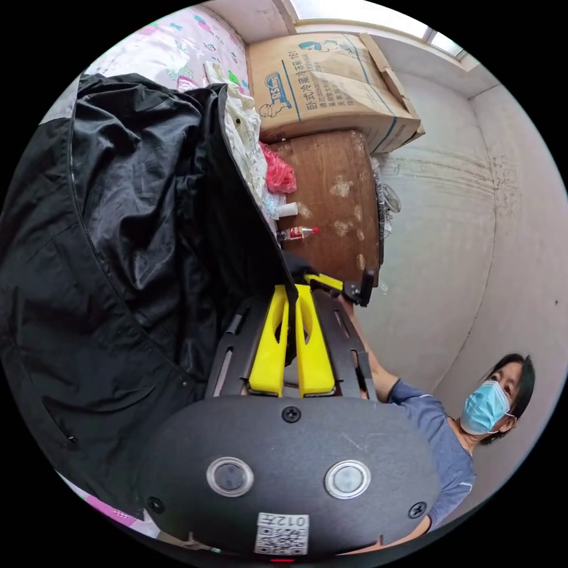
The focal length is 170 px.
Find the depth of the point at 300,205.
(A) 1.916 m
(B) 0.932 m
(B) 0.932 m
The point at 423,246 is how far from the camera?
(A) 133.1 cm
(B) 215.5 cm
(A) 133.1 cm
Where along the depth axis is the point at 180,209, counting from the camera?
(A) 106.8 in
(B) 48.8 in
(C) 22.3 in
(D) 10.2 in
(D) 10.2 in
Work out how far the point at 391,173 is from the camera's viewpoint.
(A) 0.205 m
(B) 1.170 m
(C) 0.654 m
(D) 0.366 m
(B) 1.170 m
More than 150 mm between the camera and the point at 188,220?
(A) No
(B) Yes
(B) Yes
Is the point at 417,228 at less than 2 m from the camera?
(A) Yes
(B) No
(A) Yes
